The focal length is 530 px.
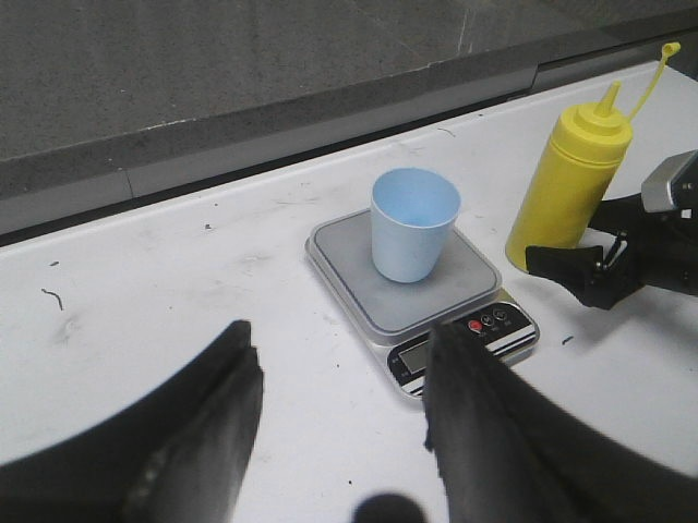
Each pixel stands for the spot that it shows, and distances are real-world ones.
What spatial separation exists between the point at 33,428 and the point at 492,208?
483mm

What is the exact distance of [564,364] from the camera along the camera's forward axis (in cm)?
46.7

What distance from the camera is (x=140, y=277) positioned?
51.3 cm

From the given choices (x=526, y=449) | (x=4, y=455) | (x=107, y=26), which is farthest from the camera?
(x=107, y=26)

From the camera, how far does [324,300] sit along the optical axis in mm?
505

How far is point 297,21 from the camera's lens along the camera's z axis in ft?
2.343

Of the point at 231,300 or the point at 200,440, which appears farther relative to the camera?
the point at 231,300

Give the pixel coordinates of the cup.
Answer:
[414, 224]

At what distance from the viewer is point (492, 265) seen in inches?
19.80

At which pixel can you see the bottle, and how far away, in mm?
[568, 185], 463 mm

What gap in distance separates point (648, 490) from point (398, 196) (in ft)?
1.368

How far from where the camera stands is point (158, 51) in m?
0.634

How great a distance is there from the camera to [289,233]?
566 mm

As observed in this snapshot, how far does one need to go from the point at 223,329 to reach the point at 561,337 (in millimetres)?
304

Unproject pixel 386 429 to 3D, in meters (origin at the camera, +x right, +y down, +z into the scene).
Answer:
(0.029, 0.150, 0.418)

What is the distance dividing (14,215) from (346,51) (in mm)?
406

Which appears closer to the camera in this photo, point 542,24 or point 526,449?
point 526,449

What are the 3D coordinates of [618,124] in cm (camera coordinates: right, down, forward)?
(21.5, -9.0, 43.2)

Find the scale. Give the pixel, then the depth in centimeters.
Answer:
(426, 316), 45.6 centimeters

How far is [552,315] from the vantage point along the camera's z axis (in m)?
0.505
